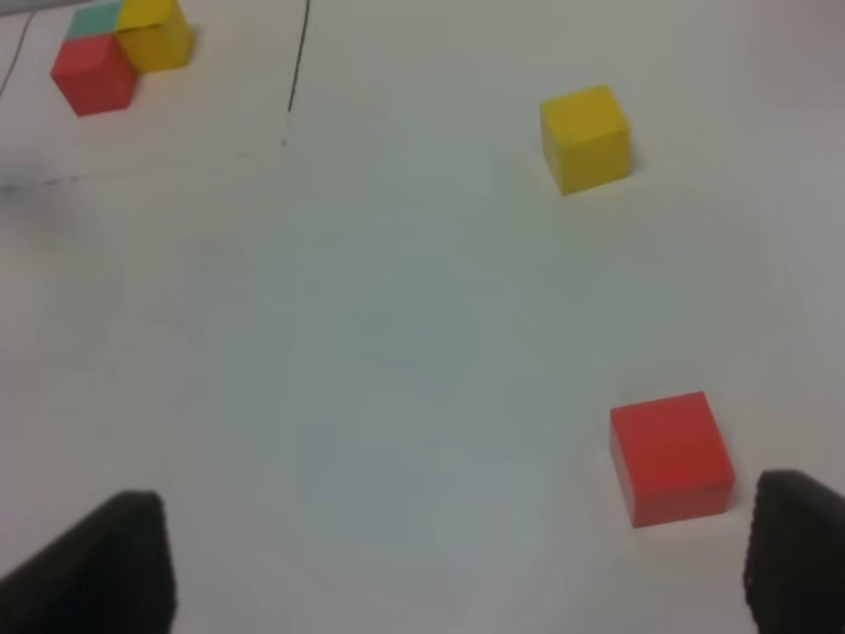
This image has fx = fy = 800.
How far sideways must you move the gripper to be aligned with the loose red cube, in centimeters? 9.7 centimeters right
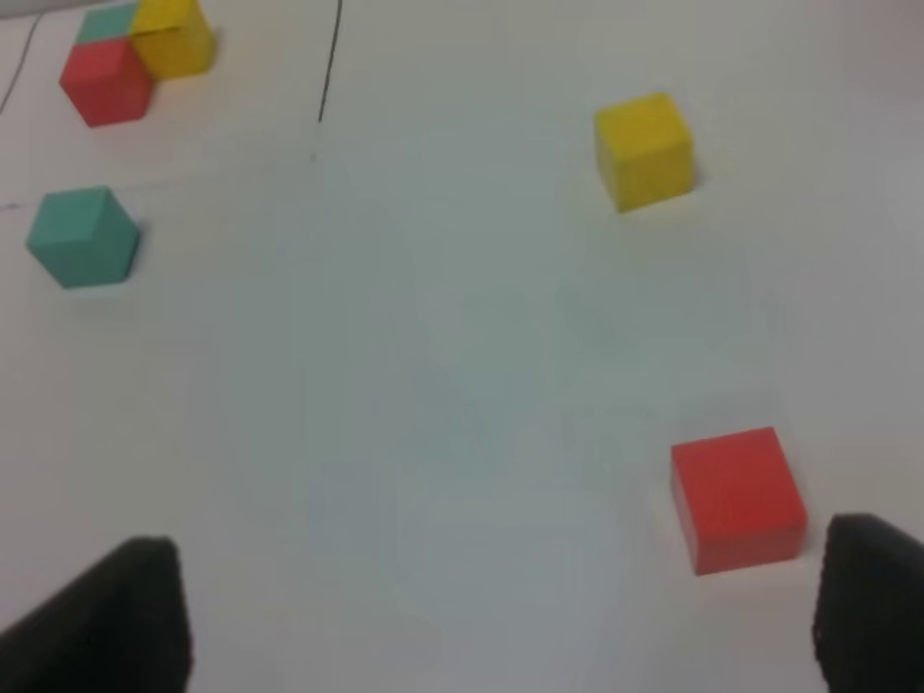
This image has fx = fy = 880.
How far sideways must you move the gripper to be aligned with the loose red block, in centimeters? 9.7 centimeters right
